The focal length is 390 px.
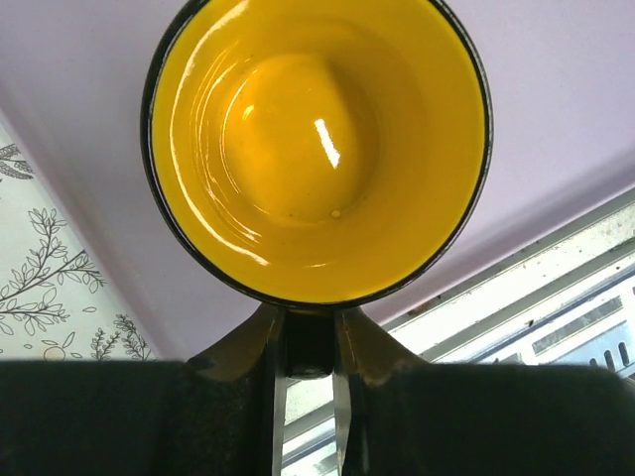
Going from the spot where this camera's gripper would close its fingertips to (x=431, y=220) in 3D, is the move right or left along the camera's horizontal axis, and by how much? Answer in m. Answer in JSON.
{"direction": "right", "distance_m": 0.034}

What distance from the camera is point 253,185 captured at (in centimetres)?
12.3

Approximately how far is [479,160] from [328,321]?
0.202 ft

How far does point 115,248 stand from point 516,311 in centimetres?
21.5

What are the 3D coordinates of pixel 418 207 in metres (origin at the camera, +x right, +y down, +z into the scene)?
(0.028, -0.010, 0.111)

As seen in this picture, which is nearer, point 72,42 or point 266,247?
point 266,247

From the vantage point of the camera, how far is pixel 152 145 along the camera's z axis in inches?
3.56

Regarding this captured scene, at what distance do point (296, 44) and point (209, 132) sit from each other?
3.5 centimetres

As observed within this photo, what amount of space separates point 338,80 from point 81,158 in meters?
0.117

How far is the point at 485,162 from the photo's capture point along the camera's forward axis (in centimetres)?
9.9

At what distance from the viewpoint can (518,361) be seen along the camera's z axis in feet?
0.750

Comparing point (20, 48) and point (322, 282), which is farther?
point (20, 48)

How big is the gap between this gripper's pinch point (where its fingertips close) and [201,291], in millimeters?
63

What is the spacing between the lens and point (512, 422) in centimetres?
3.0

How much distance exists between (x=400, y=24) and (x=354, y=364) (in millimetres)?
84

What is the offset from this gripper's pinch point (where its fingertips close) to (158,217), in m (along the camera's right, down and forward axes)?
(-0.069, -0.030, 0.025)

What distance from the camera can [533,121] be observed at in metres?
0.200

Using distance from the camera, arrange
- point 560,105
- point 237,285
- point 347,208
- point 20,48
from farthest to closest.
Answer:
point 560,105
point 20,48
point 347,208
point 237,285

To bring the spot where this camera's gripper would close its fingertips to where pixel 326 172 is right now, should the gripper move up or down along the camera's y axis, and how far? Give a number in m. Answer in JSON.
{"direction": "up", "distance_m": 0.042}

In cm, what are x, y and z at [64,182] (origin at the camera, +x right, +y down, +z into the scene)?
(-11.0, -2.6, 16.4)

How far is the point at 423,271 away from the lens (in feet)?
0.329

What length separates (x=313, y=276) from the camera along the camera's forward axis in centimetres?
10.7

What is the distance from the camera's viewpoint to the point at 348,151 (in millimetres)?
125

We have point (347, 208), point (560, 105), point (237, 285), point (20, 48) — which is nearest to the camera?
point (237, 285)

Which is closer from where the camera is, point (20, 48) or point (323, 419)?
point (20, 48)

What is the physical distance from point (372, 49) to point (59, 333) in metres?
0.181

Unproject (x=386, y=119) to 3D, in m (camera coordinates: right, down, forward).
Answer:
(0.021, -0.039, 0.121)
